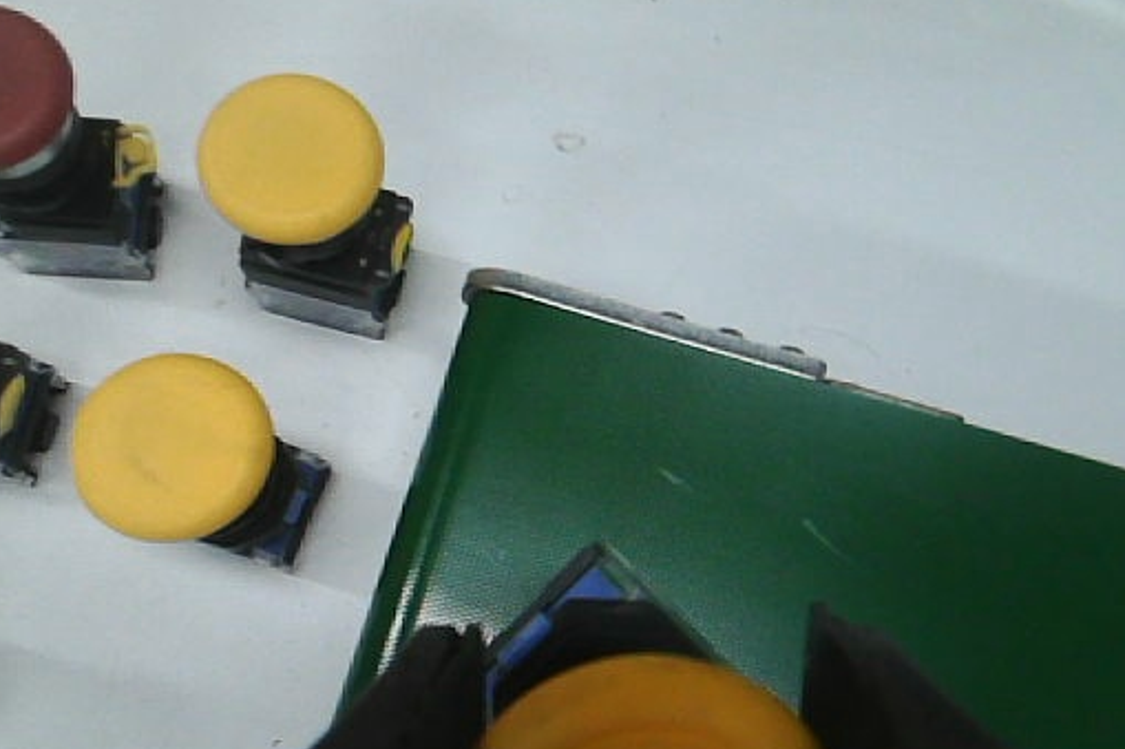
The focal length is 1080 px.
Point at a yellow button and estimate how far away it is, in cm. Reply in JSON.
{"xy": [290, 146], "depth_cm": 22.9}
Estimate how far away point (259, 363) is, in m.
0.293
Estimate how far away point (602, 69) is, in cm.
32.6
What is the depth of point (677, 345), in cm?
23.5
